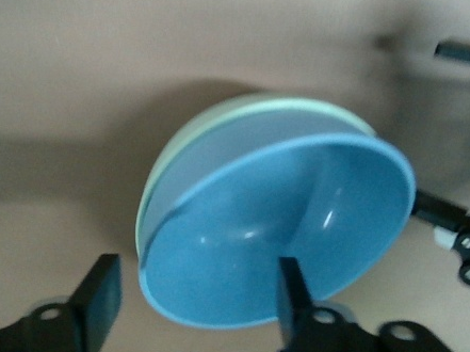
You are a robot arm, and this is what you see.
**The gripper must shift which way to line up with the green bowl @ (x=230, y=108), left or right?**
right

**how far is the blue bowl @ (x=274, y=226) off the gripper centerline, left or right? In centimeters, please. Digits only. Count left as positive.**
-4.1

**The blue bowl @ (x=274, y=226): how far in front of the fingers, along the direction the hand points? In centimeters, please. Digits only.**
8.7

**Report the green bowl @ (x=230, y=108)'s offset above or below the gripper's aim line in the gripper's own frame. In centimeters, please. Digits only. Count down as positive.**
-7.1

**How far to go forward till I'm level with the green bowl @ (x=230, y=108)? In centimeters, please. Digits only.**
3.1

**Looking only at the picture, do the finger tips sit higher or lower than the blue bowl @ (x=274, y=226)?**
lower

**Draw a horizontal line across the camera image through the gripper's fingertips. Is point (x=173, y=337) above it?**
no

